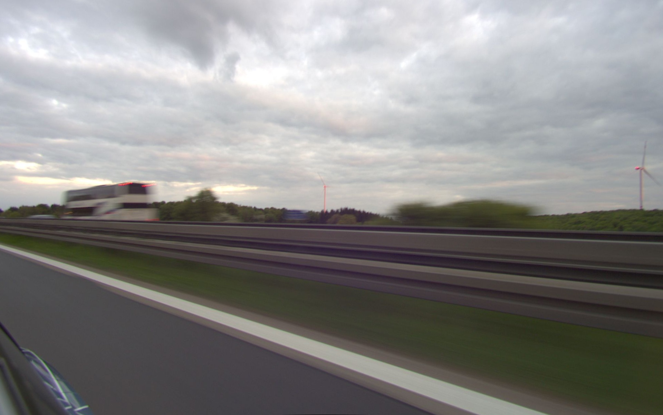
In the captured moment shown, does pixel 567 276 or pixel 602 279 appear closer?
pixel 602 279

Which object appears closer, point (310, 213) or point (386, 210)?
point (386, 210)

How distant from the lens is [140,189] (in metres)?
26.0

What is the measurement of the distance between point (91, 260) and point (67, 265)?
0.60m

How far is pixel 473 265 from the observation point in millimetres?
5593

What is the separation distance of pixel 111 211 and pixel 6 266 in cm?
2036

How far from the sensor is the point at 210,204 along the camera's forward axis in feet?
131

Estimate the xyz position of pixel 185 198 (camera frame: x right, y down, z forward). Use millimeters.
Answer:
(-16097, -889, 39381)

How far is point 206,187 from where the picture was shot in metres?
40.4

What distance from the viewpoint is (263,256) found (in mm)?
12575

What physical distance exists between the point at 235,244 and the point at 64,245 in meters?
8.72

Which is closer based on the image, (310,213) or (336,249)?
(336,249)

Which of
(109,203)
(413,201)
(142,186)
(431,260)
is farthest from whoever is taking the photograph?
(109,203)

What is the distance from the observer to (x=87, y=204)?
31263 mm

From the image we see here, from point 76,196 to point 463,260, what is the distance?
3798cm

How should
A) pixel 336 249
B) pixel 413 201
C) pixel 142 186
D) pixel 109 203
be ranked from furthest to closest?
pixel 109 203, pixel 142 186, pixel 413 201, pixel 336 249

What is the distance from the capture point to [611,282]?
15.1 ft

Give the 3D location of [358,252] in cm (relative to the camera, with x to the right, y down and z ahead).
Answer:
(65, 91, 707)

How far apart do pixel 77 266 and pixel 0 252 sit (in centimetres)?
716

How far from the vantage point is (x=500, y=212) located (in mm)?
19673

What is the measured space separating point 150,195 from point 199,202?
45.1ft

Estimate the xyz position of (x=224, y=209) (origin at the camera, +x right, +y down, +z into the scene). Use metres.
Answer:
(-12.42, 0.34, 42.01)

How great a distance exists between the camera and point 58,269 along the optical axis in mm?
8915
